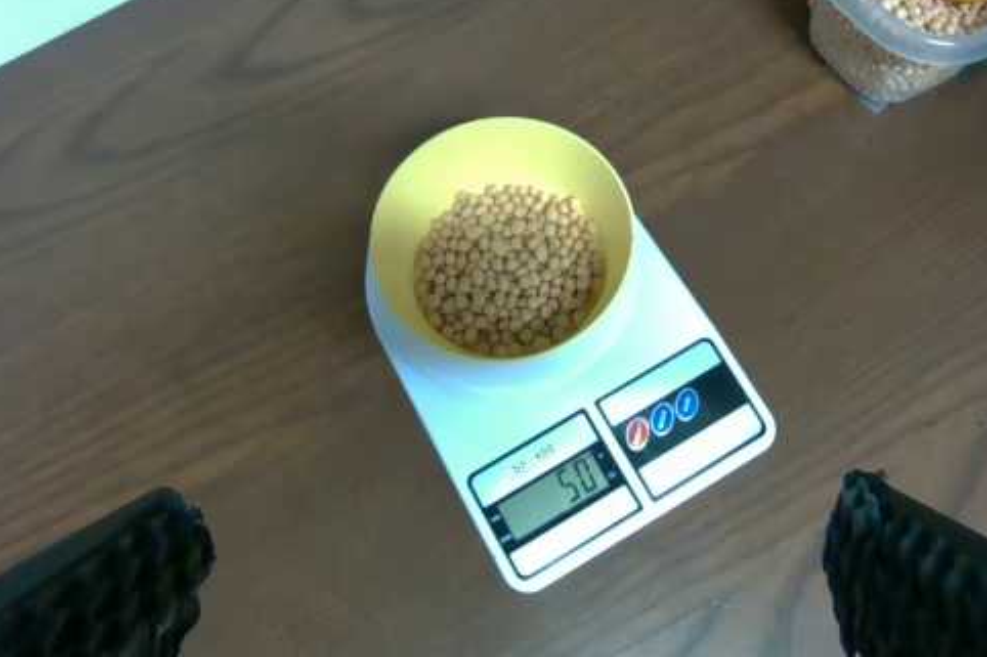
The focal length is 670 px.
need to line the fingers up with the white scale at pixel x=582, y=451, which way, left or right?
right
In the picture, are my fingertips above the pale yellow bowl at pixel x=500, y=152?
no
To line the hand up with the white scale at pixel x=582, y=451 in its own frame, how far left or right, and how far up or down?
right by 3.2 cm / down by 14.3 cm
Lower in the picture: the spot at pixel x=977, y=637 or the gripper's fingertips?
the spot at pixel x=977, y=637
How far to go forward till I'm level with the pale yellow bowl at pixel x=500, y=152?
~26.0 cm
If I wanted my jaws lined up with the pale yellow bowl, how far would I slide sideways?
left by 0.8 cm
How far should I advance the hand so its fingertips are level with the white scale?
~18.8 cm
